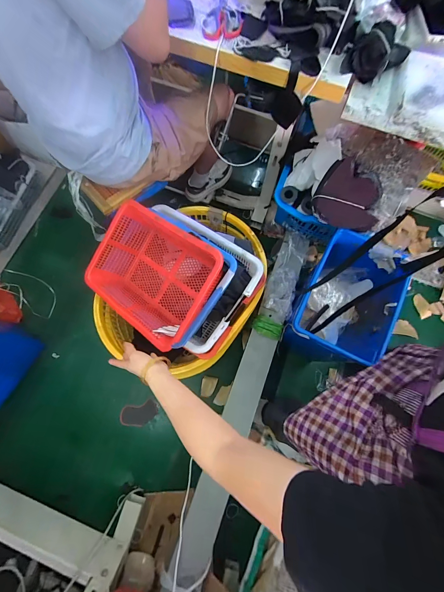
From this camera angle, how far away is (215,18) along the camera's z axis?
2.124ft

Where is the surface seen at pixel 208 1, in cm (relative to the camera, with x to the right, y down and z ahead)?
(-3.5, -74.3, 66.3)

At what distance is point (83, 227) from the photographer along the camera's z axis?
51.00 inches

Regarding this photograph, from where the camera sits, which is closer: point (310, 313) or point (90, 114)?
point (90, 114)

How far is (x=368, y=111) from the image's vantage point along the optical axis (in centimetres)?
62.5

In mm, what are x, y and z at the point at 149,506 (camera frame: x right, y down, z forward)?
(-265, 768, 962)

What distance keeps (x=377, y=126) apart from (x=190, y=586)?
1.30 meters

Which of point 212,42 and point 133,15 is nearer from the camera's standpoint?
point 133,15

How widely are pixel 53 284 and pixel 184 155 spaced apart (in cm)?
88.4

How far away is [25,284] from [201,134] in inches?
39.88

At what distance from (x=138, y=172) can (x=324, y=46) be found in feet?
1.78

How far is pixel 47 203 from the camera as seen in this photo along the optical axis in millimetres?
1274

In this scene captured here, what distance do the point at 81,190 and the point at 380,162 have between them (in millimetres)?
957

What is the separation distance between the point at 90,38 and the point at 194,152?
1.214 ft

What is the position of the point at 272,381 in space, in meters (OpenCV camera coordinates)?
(0.222, 0.375, 1.152)

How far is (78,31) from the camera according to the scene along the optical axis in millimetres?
469

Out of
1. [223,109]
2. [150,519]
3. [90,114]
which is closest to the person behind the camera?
[90,114]

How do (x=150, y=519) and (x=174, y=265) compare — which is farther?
(x=150, y=519)

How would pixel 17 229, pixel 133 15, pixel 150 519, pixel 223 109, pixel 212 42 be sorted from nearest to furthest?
pixel 133 15
pixel 212 42
pixel 223 109
pixel 150 519
pixel 17 229

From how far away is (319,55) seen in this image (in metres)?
0.60

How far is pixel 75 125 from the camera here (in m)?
0.59

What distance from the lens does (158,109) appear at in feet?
2.44

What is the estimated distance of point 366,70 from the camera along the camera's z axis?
0.61m
